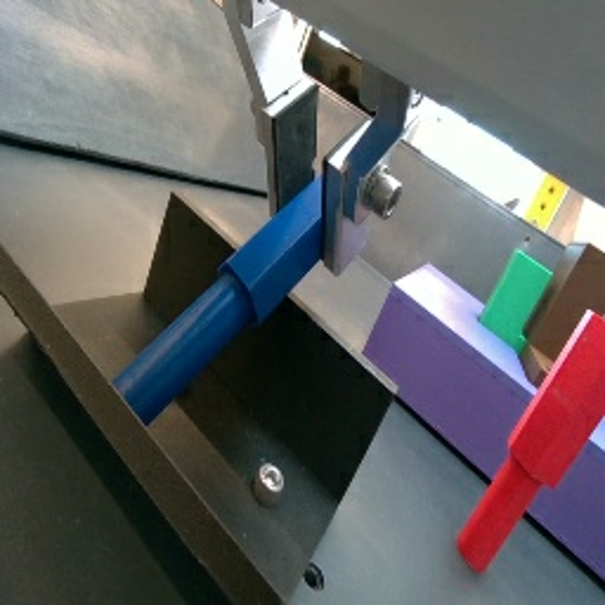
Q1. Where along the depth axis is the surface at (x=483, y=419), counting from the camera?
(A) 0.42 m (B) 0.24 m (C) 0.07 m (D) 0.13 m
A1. (B)

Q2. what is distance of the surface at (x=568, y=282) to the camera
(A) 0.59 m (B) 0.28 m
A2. (B)

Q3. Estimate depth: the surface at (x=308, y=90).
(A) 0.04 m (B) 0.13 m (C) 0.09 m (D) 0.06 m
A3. (B)

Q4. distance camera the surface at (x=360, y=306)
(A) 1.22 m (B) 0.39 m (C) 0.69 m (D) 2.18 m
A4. (B)

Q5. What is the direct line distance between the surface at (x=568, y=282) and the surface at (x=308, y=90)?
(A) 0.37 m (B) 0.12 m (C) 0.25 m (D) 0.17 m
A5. (C)

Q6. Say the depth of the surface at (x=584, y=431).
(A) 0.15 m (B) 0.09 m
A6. (A)

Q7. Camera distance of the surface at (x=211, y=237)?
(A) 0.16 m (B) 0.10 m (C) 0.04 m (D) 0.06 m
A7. (A)

